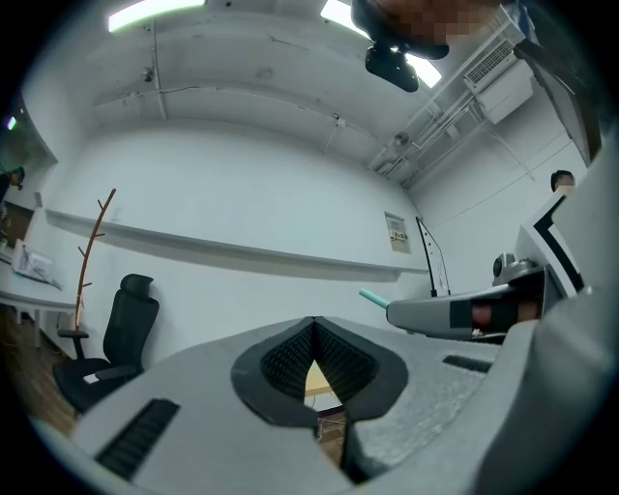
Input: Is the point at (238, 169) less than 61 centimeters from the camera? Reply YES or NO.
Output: NO
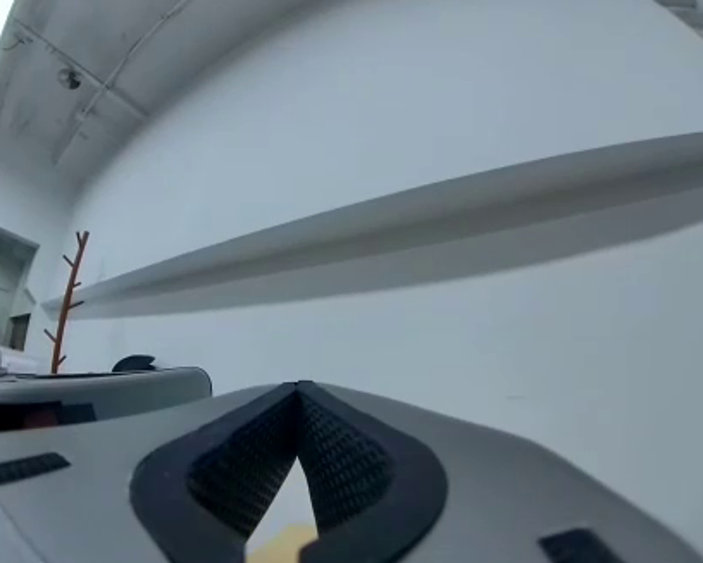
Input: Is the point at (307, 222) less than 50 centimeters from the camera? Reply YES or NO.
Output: NO
